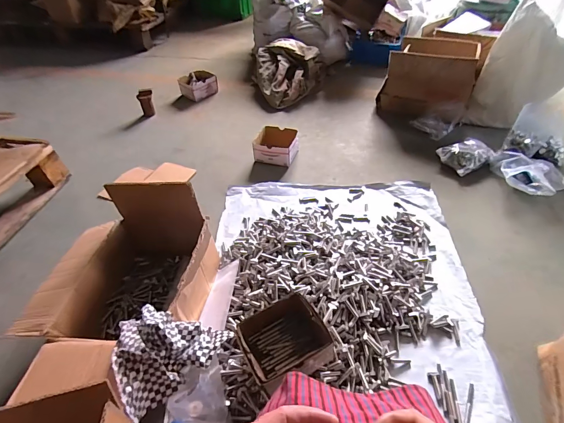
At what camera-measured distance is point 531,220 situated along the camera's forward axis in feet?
3.354

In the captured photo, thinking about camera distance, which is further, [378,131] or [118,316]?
[378,131]

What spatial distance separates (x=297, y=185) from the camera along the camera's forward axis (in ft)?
4.051

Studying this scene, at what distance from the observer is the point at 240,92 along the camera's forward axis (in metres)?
1.817

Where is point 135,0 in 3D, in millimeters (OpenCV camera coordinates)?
(-967, -1394, 2216)

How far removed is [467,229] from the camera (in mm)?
1042

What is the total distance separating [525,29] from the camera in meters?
1.196

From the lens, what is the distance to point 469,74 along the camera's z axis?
1.336m

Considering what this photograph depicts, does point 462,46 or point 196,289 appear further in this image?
point 462,46

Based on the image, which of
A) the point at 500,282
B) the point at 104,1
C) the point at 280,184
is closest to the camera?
the point at 500,282

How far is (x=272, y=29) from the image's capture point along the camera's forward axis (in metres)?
1.919

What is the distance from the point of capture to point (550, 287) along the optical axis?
34.61 inches

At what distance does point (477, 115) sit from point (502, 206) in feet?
2.100

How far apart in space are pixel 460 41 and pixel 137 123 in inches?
60.46

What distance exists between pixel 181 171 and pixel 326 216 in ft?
1.937

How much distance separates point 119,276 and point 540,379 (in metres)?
0.998

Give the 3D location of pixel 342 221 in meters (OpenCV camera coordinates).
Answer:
(0.194, 0.032, 1.082)

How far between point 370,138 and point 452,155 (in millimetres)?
342

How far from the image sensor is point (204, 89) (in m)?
1.776

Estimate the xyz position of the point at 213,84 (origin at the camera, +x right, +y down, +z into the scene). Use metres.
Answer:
(-0.368, -0.684, 1.804)

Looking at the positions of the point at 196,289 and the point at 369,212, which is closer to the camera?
the point at 196,289

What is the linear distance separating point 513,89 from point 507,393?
3.894ft

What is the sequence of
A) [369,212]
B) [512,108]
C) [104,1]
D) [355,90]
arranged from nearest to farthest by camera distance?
[369,212] → [512,108] → [355,90] → [104,1]
